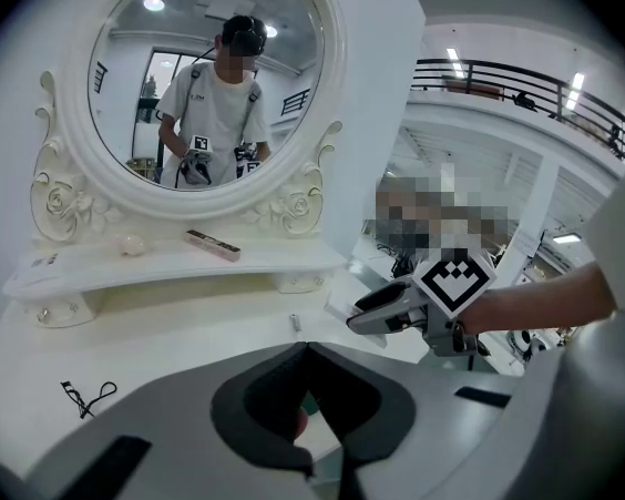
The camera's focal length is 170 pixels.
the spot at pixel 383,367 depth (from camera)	7 centimetres
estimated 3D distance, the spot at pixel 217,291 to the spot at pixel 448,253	39 centimetres
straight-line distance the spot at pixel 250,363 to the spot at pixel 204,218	31 centimetres
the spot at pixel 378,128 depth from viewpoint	48 centimetres
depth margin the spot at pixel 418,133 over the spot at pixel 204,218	243 centimetres
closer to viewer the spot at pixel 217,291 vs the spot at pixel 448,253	the spot at pixel 448,253
